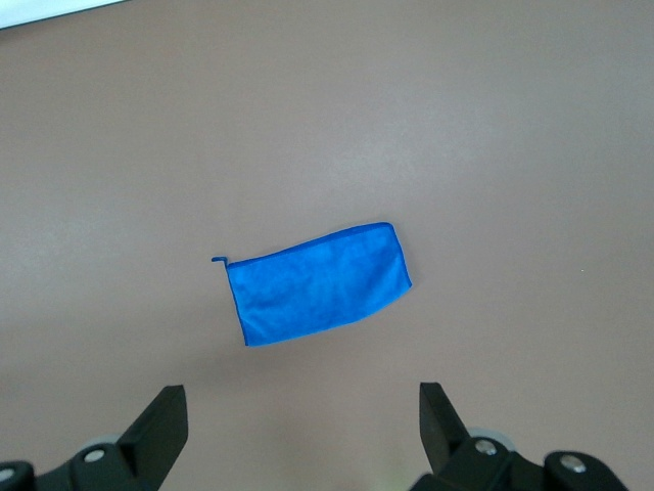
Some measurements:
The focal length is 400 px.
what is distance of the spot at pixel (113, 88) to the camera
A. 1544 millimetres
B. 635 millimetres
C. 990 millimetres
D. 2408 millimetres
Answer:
B
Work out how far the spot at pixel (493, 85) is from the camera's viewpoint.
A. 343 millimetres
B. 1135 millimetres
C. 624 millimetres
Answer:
C
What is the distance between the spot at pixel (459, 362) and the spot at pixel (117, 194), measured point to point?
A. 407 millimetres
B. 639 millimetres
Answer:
B
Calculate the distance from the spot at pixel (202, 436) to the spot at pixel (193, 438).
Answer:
17 millimetres.
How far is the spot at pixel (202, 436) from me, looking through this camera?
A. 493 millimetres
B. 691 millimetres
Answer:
B
